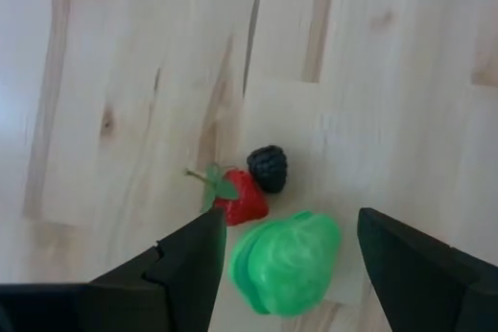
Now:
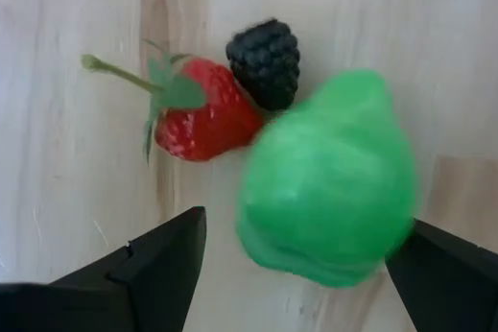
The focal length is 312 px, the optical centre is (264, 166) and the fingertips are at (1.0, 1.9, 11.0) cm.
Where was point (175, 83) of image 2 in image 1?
[222, 183]
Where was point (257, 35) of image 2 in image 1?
[263, 156]
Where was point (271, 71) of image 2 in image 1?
[269, 174]
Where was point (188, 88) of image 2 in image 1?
[229, 188]
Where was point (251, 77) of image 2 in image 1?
[259, 176]
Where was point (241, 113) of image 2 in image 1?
[256, 202]
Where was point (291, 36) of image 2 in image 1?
[282, 155]
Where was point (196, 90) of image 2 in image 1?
[233, 190]
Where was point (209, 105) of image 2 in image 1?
[240, 198]
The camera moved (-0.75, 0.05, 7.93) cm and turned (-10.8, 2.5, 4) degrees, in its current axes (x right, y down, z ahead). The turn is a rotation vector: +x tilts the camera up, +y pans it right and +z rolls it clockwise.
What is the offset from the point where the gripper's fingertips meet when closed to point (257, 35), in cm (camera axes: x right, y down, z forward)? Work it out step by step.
In image 1: (263, 156)
Lens distortion: small
Without the rotation = (263, 156) rotated by (10.8, -2.5, -4) degrees = (246, 97)
Shift in y = 97 - 35 = 62 px
Pixels from centre = 97 - 166 = -69 px
Depth = (focal length * move down - pixels from centre * move ahead) / shift = (312 * 0.05 - (-69) * 7.93) / 62 = (15.6 - (-547.17)) / 62 = 562.77 / 62 = 9.1 cm
Right of the camera = (x - centre x) * depth / focal length = (257 - 264) * 9.1 / 312 = -0.2 cm
Down from the camera = (y - centre y) * depth / focal length = (35 - 166) * 9.1 / 312 = -3.8 cm
Offset = (right, down, depth) - fingertips = (-0.2, -3.8, 9.1) - (1.0, 1.9, 11.0) = (-1.2, -5.7, -1.9) cm
If I closed now, would that point be between the fingertips? no
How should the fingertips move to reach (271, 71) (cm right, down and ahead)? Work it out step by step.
In image 1: (269, 174)
Lens distortion: small
Without the rotation = (269, 174) rotated by (10.8, -2.5, -4) degrees = (254, 115)
Shift in y = 115 - 71 = 44 px
Pixels from centre = 115 - 166 = -51 px
Depth = (focal length * move down - pixels from centre * move ahead) / shift = (312 * 0.05 - (-51) * 7.93) / 44 = (15.6 - (-404.43)) / 44 = 420.03 / 44 = 9.5 cm
Right of the camera = (x - centre x) * depth / focal length = (271 - 264) * 9.5 / 312 = 0.2 cm
Down from the camera = (y - centre y) * depth / focal length = (71 - 166) * 9.5 / 312 = -2.9 cm
Offset = (right, down, depth) - fingertips = (0.2, -2.9, 9.5) - (1.0, 1.9, 11.0) = (-0.8, -4.8, -1.5) cm
If I closed now, would that point be between the fingertips? no
